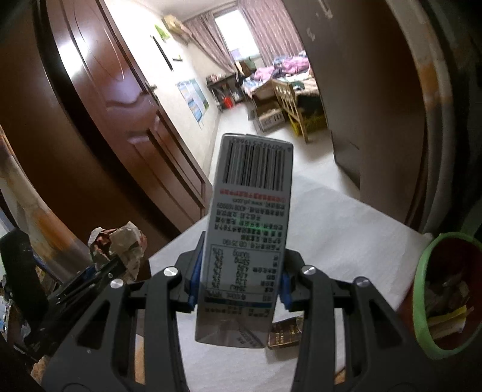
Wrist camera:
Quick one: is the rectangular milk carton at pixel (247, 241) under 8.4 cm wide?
yes

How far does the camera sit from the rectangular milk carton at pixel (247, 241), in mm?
82 mm

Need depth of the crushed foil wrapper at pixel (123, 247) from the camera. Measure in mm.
161 mm

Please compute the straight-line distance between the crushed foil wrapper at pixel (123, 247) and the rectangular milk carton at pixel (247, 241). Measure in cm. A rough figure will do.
15 cm

